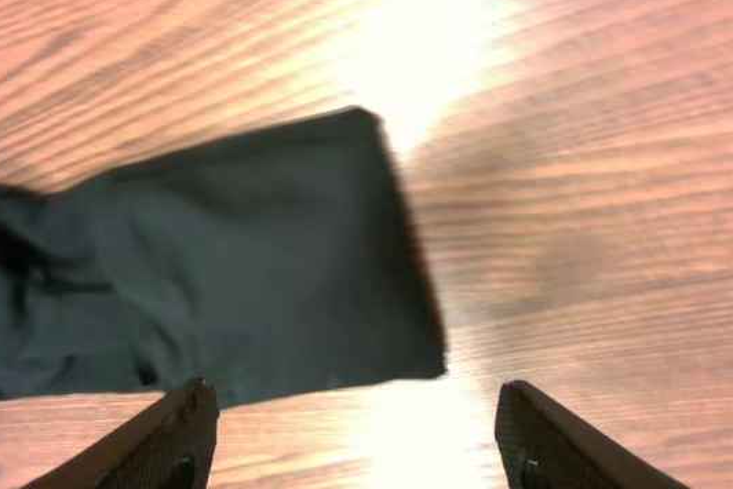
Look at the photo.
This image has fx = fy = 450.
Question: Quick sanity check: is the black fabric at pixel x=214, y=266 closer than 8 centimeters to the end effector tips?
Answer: No

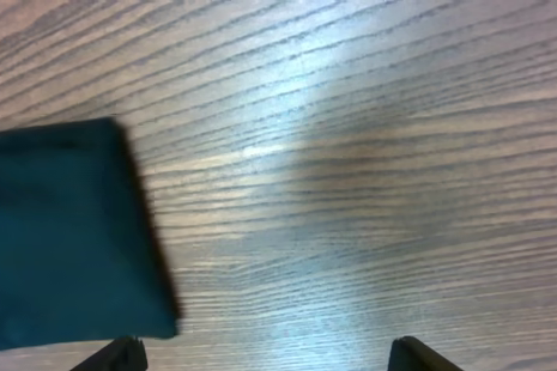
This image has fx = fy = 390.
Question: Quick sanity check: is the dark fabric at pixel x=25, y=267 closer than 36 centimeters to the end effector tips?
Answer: Yes

